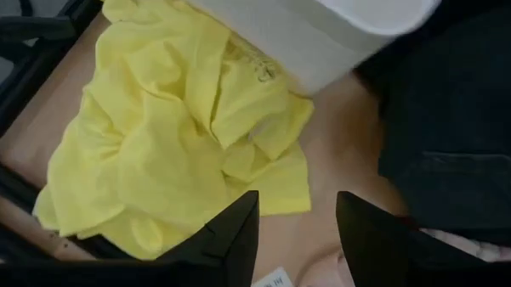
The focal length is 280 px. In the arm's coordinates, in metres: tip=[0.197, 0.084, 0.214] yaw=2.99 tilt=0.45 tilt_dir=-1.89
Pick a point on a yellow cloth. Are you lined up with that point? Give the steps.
Yellow cloth: at (182, 132)
Spot straight below the gripper: (268, 188)
Offset right in the image ≈ -0.084 m
Offset up in the image ≈ 0.053 m
Image right, in the arm's axes = (cos(yaw), sin(yaw)) = (cos(2.99), sin(2.99)) = (-0.989, 0.151)
Image up, in the arm's axes = (-sin(yaw), cos(yaw)) = (-0.151, -0.989)
Move = offset right × image right + offset up × image up = -0.084 × (-0.989, 0.151) + 0.053 × (-0.151, -0.989) = (0.075, -0.065) m
New position = tip + move = (0.197, 0.084) + (0.075, -0.065) = (0.272, 0.019) m
Distance to move = √(0.075² + (-0.065)²) = 0.099 m
Lined up (within 0.02 m)? 0.099 ≥ 0.02, so no
